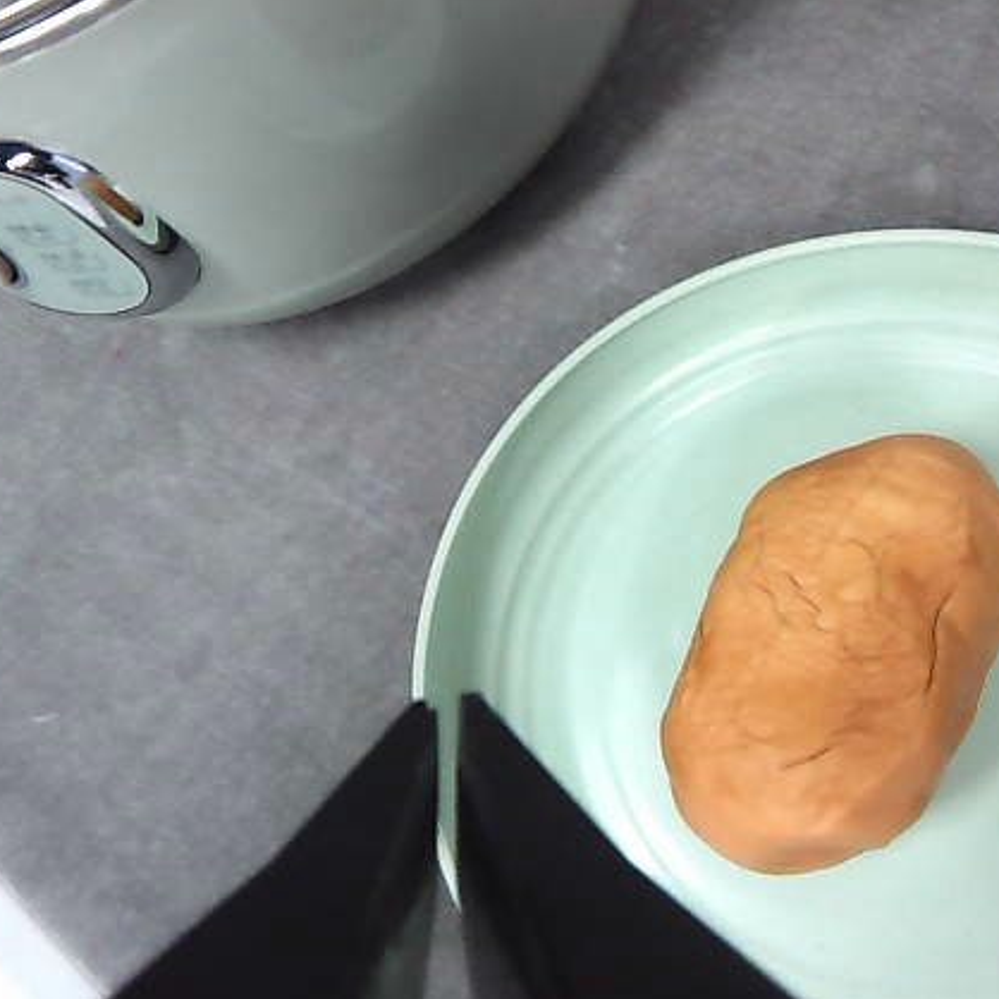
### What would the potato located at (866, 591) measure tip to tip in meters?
Best guess, 0.088 meters.

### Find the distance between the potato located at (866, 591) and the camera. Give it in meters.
The potato located at (866, 591) sits about 0.195 meters away.

